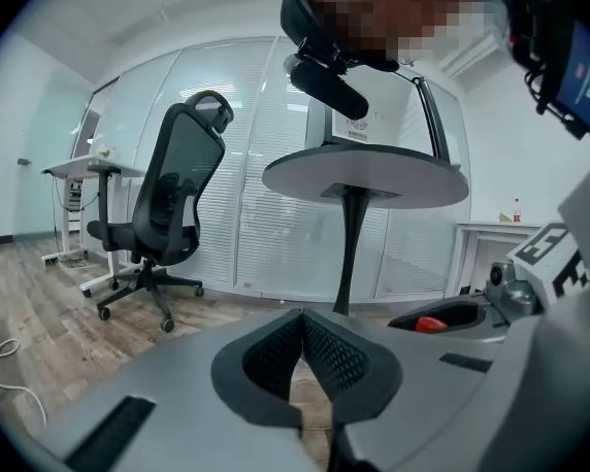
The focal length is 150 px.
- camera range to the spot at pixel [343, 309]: 658 millimeters
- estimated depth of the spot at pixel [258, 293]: 1065 millimeters
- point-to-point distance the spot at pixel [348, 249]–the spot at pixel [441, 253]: 1238 millimeters
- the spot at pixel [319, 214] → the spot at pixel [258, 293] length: 698 millimeters
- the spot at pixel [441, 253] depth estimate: 1114 millimeters
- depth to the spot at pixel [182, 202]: 638 millimeters
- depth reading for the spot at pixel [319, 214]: 1035 millimeters
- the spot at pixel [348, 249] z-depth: 642 millimeters
